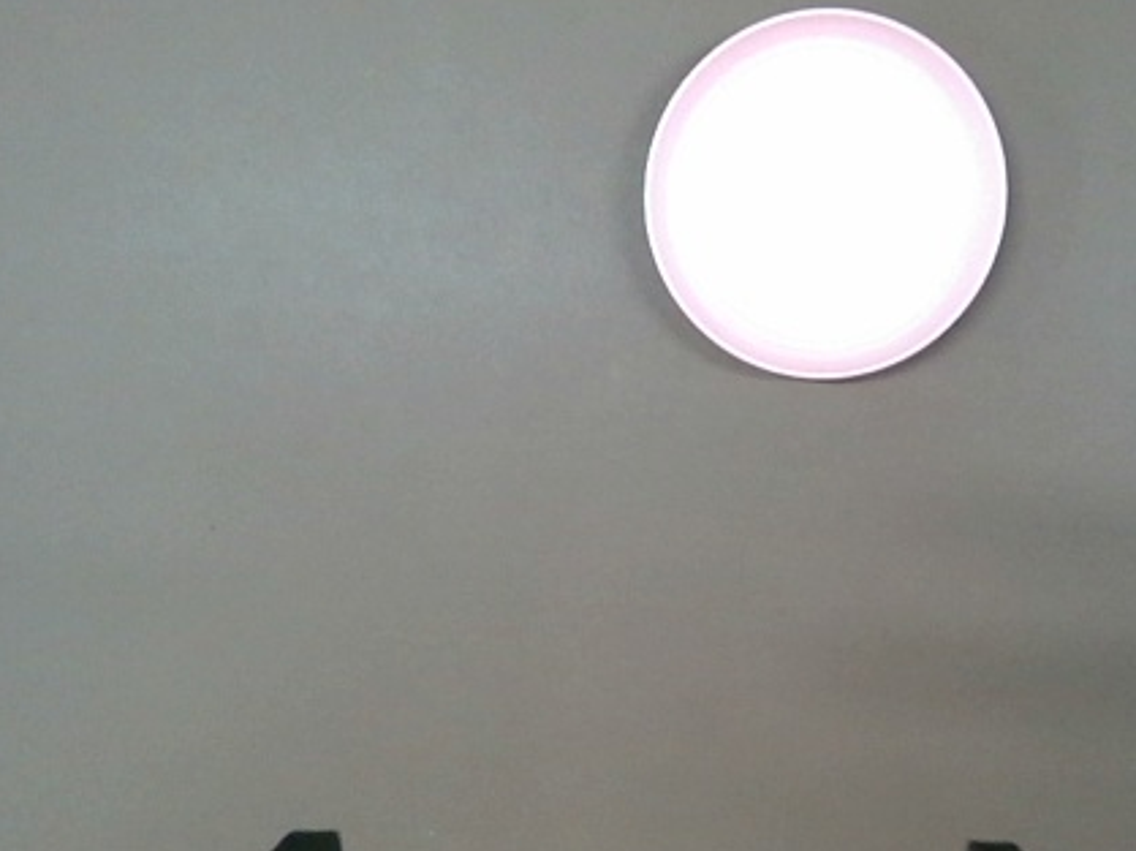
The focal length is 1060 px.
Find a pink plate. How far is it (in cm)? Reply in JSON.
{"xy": [830, 167], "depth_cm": 59.1}
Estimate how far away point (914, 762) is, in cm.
64.9
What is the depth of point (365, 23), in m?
0.60
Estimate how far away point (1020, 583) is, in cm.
63.1
